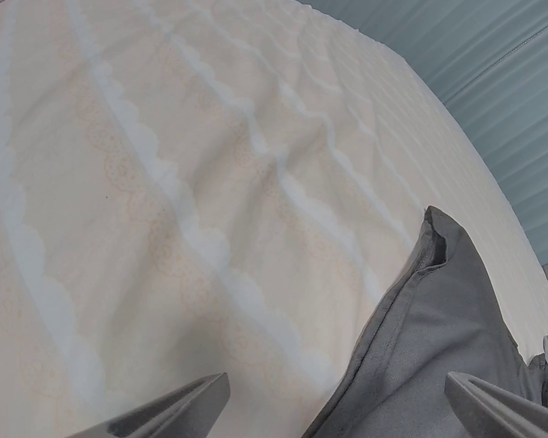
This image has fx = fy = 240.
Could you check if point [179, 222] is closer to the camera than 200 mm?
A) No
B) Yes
B
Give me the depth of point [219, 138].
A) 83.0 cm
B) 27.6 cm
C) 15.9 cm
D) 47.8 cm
C
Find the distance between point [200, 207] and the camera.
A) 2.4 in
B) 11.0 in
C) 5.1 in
C
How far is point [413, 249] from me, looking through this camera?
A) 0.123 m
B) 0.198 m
B
